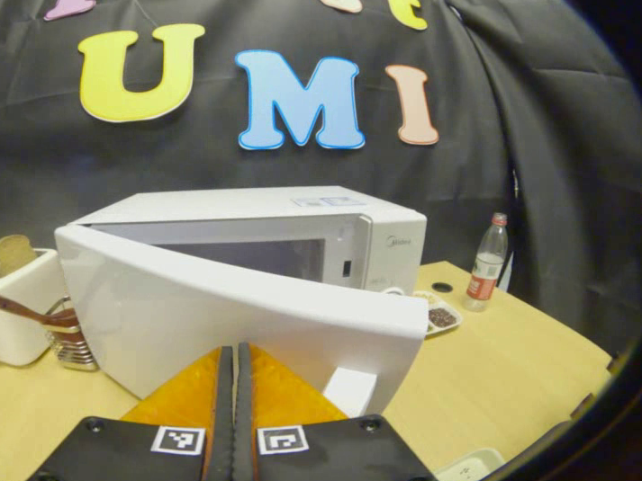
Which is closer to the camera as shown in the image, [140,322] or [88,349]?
[140,322]

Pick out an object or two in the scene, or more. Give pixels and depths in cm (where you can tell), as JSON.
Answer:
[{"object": "utensil holder", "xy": [67, 333], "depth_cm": 29.0}, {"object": "white handle", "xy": [350, 391], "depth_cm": 12.3}, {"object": "white microwave", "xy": [256, 223], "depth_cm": 29.8}, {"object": "white toaster", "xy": [4, 320], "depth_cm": 21.4}, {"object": "white tray", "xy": [470, 465]}]

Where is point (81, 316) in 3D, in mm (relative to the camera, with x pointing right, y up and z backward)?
(-287, -120, -256)

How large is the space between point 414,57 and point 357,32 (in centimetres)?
24.2

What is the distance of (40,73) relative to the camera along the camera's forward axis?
0.350m

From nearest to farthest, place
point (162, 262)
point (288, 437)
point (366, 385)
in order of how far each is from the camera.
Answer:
point (288, 437) → point (366, 385) → point (162, 262)

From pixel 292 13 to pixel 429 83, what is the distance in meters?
0.534

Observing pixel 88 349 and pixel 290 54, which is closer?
pixel 88 349

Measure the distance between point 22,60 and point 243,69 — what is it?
686 millimetres

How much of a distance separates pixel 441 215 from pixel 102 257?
987 mm

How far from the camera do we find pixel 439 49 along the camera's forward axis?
83.0 centimetres

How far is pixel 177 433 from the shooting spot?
0.202ft

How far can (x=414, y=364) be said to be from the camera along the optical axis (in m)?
0.435

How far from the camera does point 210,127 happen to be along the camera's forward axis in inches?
24.71

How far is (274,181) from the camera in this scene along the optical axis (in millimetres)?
741

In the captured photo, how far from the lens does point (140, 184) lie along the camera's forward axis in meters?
0.599

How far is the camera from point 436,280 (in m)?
0.761

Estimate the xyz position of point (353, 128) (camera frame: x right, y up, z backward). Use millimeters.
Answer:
(110, 360, -774)
